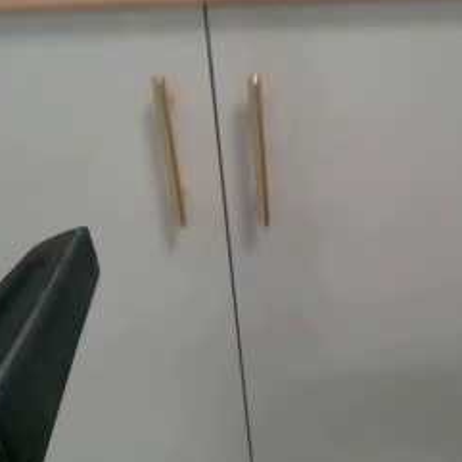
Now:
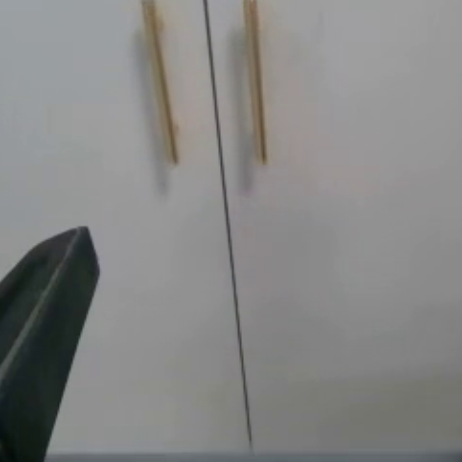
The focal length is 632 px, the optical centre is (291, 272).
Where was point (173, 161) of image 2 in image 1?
[181, 224]
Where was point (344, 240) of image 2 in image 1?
[342, 290]
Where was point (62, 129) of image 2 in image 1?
[76, 191]
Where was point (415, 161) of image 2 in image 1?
[408, 220]
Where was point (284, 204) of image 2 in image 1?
[285, 257]
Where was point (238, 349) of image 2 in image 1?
[241, 387]
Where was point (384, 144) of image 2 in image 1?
[379, 205]
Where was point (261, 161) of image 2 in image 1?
[264, 222]
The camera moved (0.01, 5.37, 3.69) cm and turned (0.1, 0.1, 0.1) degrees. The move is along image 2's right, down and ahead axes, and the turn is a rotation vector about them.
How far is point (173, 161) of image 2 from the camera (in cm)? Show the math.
In image 1: (181, 224)
Lens distortion: small
With the camera's turn undone = (181, 224) rotated by (-0.1, -0.1, -0.1) degrees = (180, 225)
Shift in y = 225 - 161 = 64 px
Pixels from centre = 225 - 272 = -47 px
Depth = (focal length * move down - pixels from centre * move ahead) / shift = (632 * 5.37 - (-47) * 3.69) / 64 = (3393.84 - (-173.43)) / 64 = 3567.27 / 64 = 55.7 cm
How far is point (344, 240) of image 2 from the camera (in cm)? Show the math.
In image 1: (342, 290)
Lens distortion: small
With the camera's turn undone = (342, 290) rotated by (-0.1, -0.1, -0.1) degrees = (341, 291)
Shift in y = 291 - 240 = 51 px
Pixels from centre = 291 - 272 = 19 px
Depth = (focal length * move down - pixels from centre * move ahead) / shift = (632 * 5.37 - 19 * 3.69) / 51 = (3393.84 - 70.11) / 51 = 3323.73 / 51 = 65.2 cm
